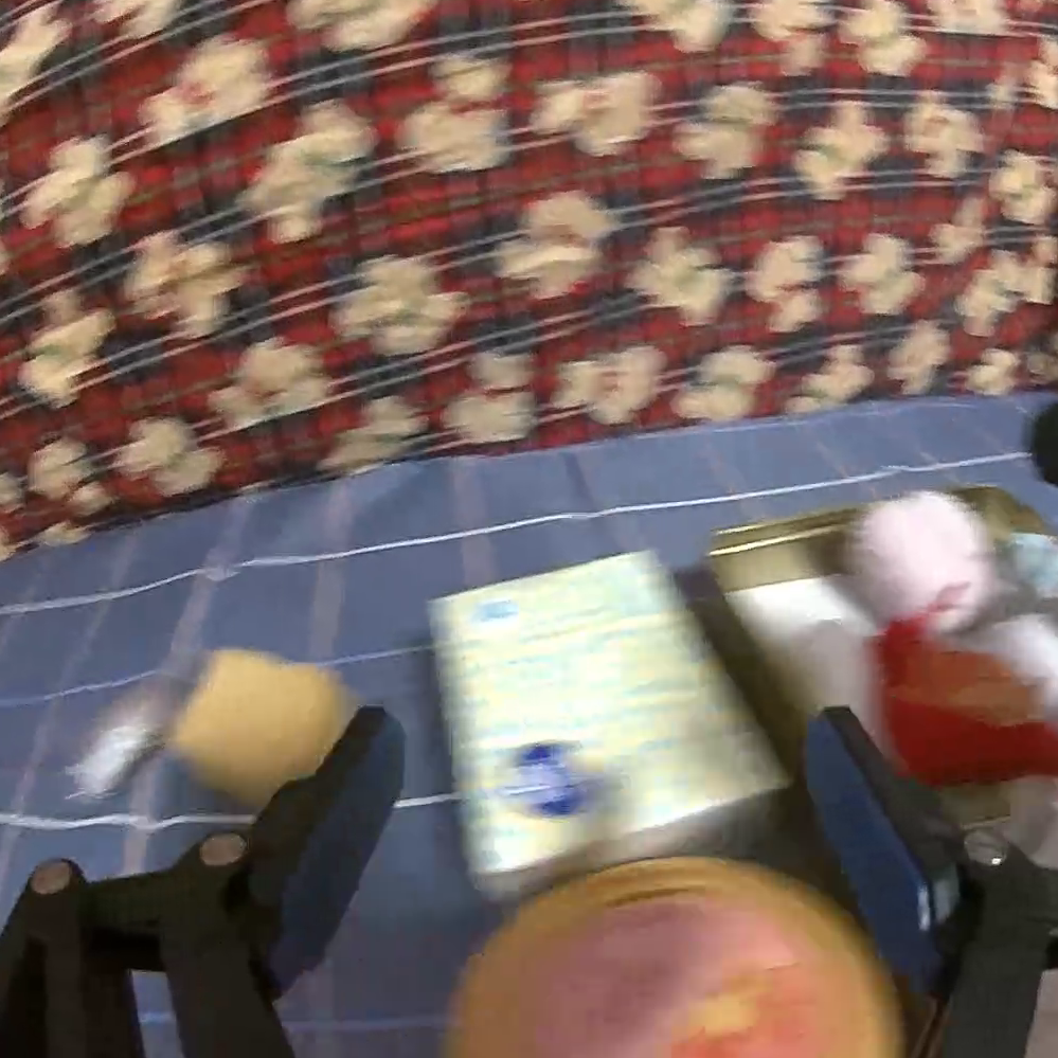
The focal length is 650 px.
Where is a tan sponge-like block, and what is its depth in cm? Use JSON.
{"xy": [256, 724], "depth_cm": 22.1}
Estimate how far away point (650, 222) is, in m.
0.400
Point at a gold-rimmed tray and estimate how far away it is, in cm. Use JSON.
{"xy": [781, 539], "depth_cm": 30.8}
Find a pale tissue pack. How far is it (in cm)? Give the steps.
Location: (590, 703)
Endpoints: (450, 755), (725, 671)
Apparent span = √((725 - 450)² + (755 - 671)²) = 288 px
Real span ≈ 9.9 cm
Distance = focal length × real span / apparent span = 650 × 9.9 / 288 = 22.3 cm
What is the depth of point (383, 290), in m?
0.369
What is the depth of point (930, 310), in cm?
50.1
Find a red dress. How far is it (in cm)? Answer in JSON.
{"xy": [971, 661], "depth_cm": 20.5}
